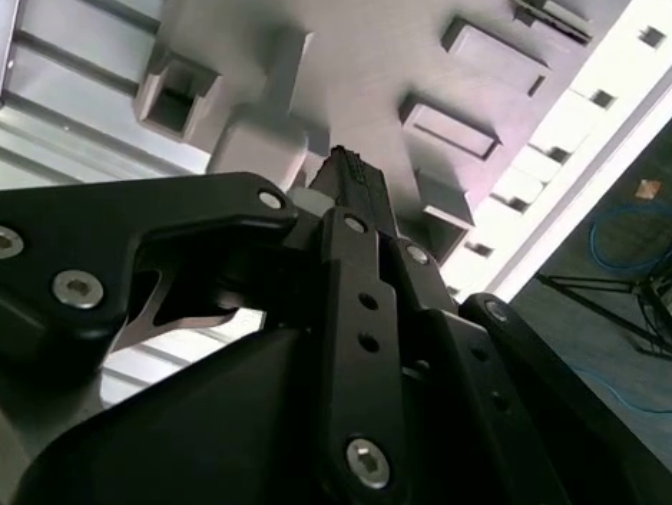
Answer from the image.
distance from camera to the surface at (487, 167)? No need to be exact. Spell it out.
three hundred forty-six millimetres
How far does the camera sit from the surface at (333, 375)? No need to be exact. Spell it out.
seventy-seven millimetres
Compared with the surface at (575, 164), is the surface at (10, 23) closer to the camera?
yes
Give me the range from the camera to the surface at (389, 138). No need to be exact. Spell it out.
three hundred thirty-five millimetres
Camera distance of the surface at (595, 12)? No need to be exact. Spell it out.
two hundred ninety-five millimetres
What's the distance from my viewpoint to the surface at (543, 303)? No need to be exact. Spell it out.
one thousand four hundred ninety-five millimetres
Say how far the surface at (575, 164) is from the surface at (389, 138). No need to be exact. Spell it out.
one hundred eighteen millimetres
